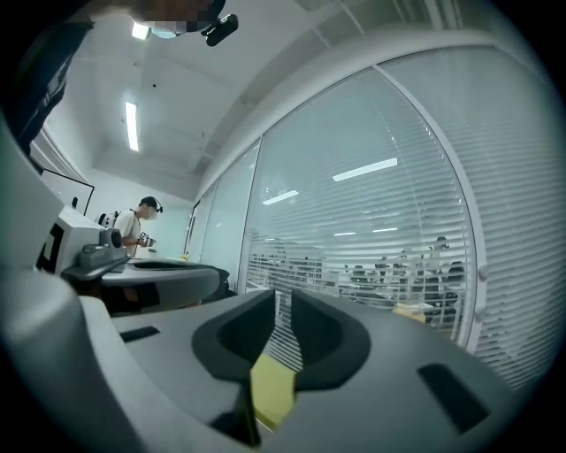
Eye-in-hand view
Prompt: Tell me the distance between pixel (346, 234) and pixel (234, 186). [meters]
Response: 1.15 m.

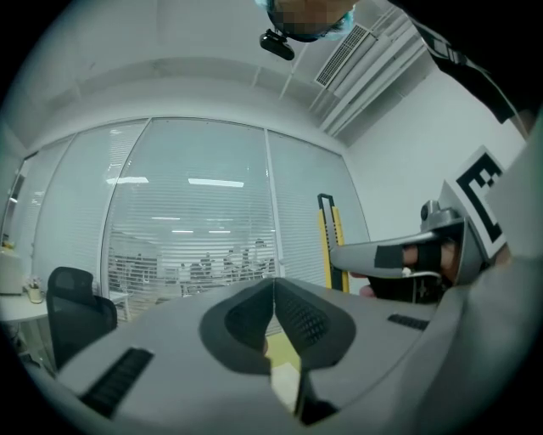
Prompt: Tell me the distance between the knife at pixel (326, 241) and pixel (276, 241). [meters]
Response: 0.65 m.

